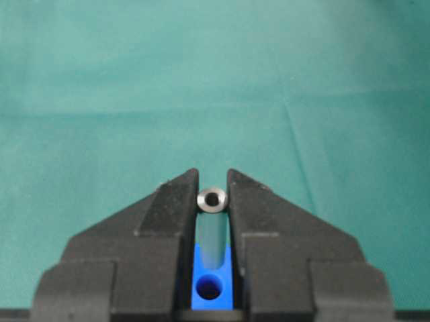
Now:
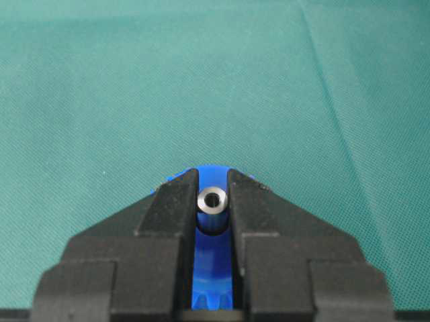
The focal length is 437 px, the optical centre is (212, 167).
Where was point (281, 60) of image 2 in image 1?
[268, 150]
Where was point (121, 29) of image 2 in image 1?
[139, 122]
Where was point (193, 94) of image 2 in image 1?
hidden
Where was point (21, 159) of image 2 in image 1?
[55, 230]
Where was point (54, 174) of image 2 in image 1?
hidden
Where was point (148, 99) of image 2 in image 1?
[159, 182]
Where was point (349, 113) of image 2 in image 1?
[322, 196]
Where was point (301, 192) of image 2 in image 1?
hidden
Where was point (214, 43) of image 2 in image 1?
[214, 135]
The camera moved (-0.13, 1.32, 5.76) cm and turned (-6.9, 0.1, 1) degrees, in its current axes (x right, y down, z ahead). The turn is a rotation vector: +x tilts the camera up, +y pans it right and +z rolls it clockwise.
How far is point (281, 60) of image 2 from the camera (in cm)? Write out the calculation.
In image 1: (268, 150)
Lens distortion: small
Without the rotation = (268, 150) rotated by (6.9, -0.1, -1) degrees = (267, 96)
Parallax in y = 96 - 60 = 36 px
Pixels from centre = 96 - 167 = -71 px
Depth = (focal length * move down - pixels from centre * move ahead) / parallax = (437 * 1.32 - (-71) * 5.76) / 36 = (576.84 - (-408.96)) / 36 = 985.8 / 36 = 27.4 cm
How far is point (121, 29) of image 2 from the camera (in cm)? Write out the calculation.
In image 1: (139, 122)
Lens distortion: small
Without the rotation = (139, 122) rotated by (6.9, -0.1, -1) degrees = (136, 69)
Parallax in y = 69 - 29 = 40 px
Pixels from centre = 69 - 167 = -98 px
Depth = (focal length * move down - pixels from centre * move ahead) / parallax = (437 * 1.32 - (-98) * 5.76) / 40 = (576.84 - (-564.48)) / 40 = 1141.32 / 40 = 28.5 cm
